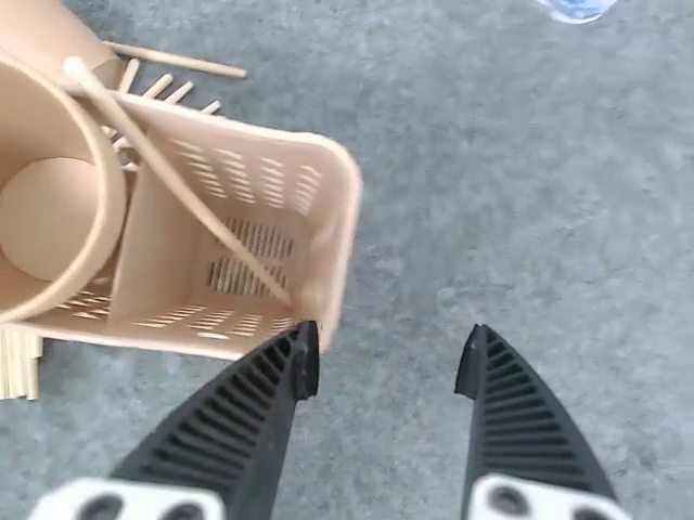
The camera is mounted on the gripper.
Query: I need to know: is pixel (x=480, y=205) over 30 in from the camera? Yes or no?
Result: No.
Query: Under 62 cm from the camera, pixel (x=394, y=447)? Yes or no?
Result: Yes.
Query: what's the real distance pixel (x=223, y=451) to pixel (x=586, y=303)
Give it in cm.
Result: 30.2
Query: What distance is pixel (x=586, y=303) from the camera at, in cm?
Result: 33.1
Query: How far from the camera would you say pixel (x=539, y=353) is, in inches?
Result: 12.7
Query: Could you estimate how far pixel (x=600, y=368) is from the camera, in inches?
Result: 12.8
